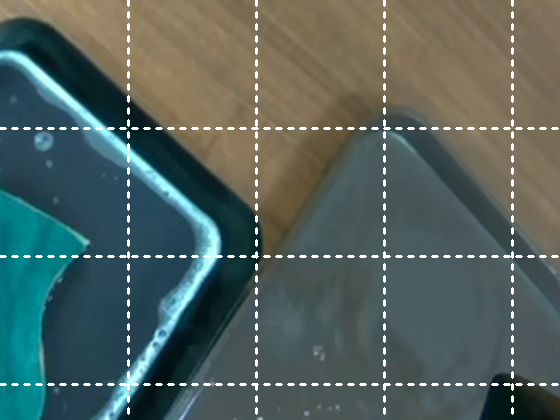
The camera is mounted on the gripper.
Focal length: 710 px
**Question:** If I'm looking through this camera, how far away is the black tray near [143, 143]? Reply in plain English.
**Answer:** Around 38.8 cm.

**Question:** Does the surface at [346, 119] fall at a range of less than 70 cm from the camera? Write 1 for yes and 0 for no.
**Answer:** 1

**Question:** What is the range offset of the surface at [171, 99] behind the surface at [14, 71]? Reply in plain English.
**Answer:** About 6.3 cm further away.

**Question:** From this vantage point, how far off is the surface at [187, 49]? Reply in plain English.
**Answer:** Depth: 42.1 cm.

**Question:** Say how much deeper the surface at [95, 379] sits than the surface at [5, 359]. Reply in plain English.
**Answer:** Around 5.0 cm deeper.

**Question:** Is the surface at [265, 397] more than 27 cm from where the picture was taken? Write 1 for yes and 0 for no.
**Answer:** 1

